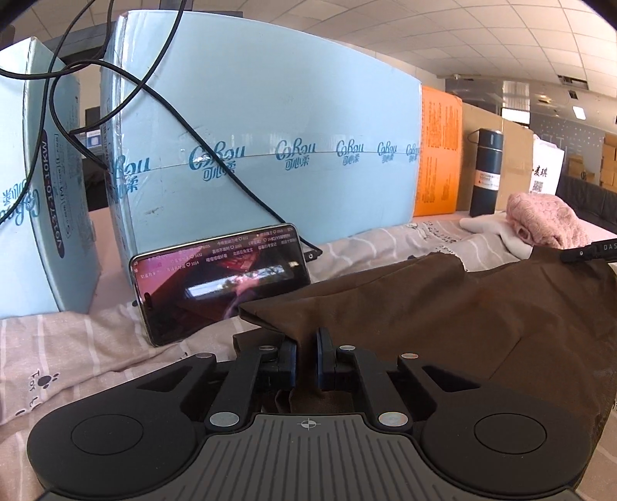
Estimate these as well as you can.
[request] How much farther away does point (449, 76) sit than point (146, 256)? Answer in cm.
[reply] 452.0 centimeters
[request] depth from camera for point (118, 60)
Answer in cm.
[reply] 13.6 centimeters
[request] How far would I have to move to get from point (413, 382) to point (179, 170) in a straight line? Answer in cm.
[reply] 21.8 centimeters
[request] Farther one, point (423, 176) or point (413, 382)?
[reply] point (423, 176)
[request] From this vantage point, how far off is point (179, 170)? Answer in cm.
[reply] 20.6 centimeters
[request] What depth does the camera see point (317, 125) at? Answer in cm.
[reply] 29.0 centimeters
